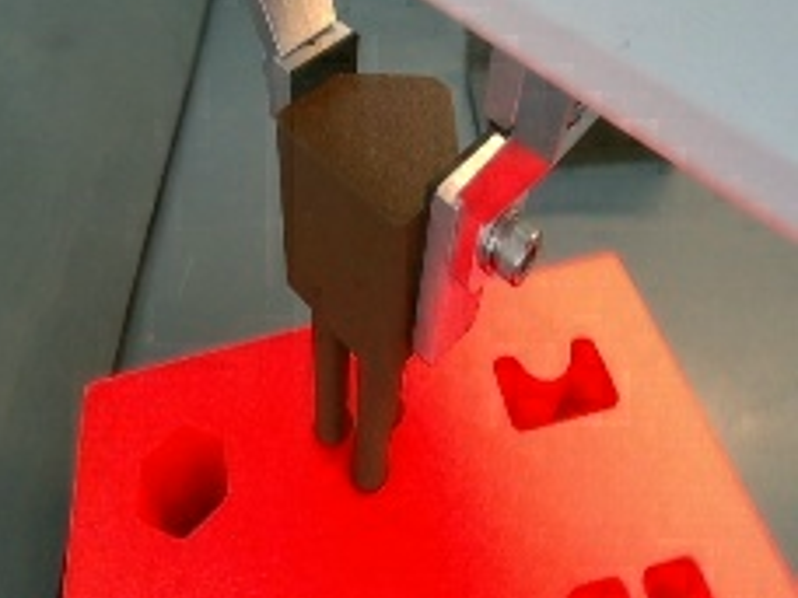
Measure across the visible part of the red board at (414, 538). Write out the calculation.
True size ~ 23.4 cm
Opposite edges: (71, 538), (768, 538)
Size in pixels = 768 - 71 = 697 px
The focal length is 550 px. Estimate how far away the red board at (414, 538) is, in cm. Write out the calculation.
Distance from the camera = focal length * true size / size in pixels = 550 * 23.4 / 697 = 18.5 cm
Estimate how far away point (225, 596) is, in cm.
18.0
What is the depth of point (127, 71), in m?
0.360
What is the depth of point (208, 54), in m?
0.433
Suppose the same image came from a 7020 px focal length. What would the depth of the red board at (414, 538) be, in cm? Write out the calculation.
Distance from the camera = focal length * true size / size in pixels = 7020 * 23.4 / 697 = 235.7 cm
